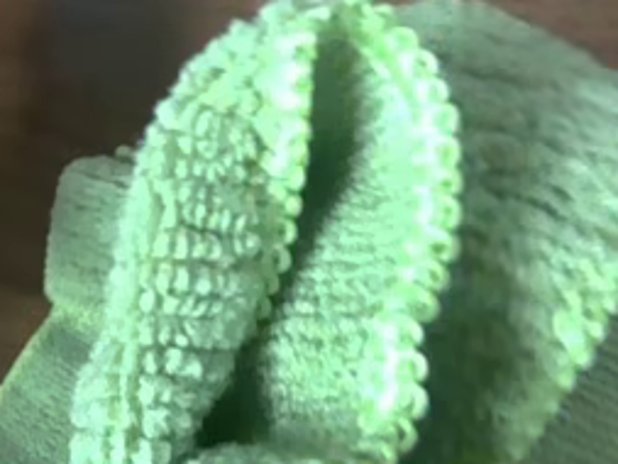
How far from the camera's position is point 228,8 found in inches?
9.44

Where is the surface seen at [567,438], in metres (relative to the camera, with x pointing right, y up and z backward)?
(0.044, -0.036, -0.150)

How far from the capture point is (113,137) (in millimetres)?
235

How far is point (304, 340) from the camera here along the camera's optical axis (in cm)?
9.7

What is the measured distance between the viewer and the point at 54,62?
25.5 centimetres

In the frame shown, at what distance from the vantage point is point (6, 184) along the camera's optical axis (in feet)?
0.80

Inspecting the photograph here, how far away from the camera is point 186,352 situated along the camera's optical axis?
0.09 metres

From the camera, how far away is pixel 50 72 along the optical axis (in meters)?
0.25

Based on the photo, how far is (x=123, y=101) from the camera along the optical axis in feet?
0.79

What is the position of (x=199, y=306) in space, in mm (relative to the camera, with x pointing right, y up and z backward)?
(-13, -9, -91)

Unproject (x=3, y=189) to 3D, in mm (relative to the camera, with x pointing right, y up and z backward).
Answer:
(-97, 14, -242)

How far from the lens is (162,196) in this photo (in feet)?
0.30
